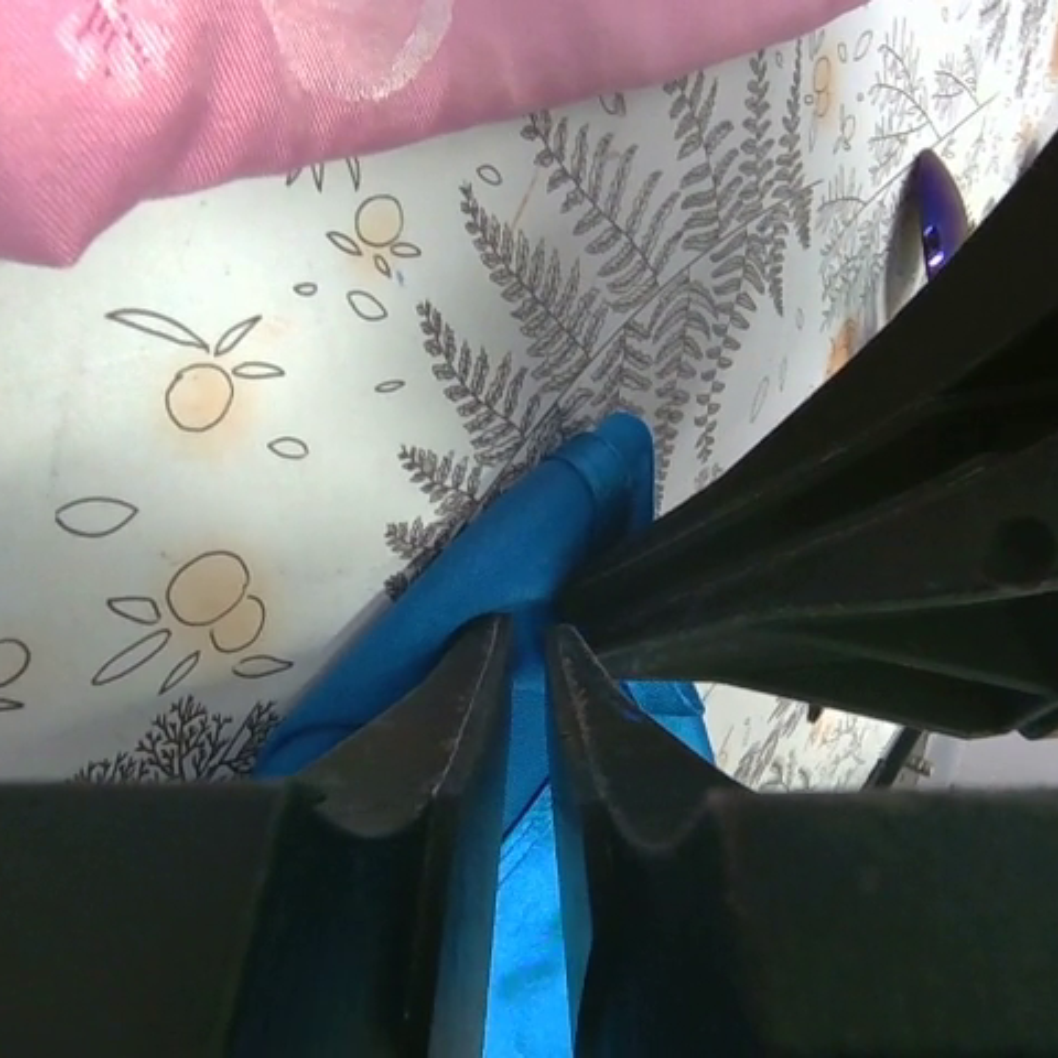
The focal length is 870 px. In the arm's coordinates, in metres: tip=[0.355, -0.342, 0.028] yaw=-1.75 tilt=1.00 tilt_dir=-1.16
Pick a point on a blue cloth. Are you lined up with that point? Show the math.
Blue cloth: pixel (585, 497)
Spot straight below the gripper: (516, 638)
Offset right in the picture: about 0.019 m
Offset up in the picture: about 0.021 m
Picture right, in the arm's axes = (cos(yaw), sin(yaw)) = (cos(-1.75), sin(-1.75)) = (-0.178, -0.984)
Picture up, in the arm's axes = (-sin(yaw), cos(yaw)) = (0.984, -0.178)
Move = offset right * picture right + offset up * picture up = 0.019 * (-0.178, -0.984) + 0.021 * (0.984, -0.178) = (0.017, -0.022) m
Target = tip + move = (0.355, -0.342) + (0.017, -0.022) = (0.372, -0.364) m
Distance to move = sqrt(0.017^2 + (-0.022)^2) = 0.028 m
Lined up (within 0.02 m)? 0.028 >= 0.02, so no
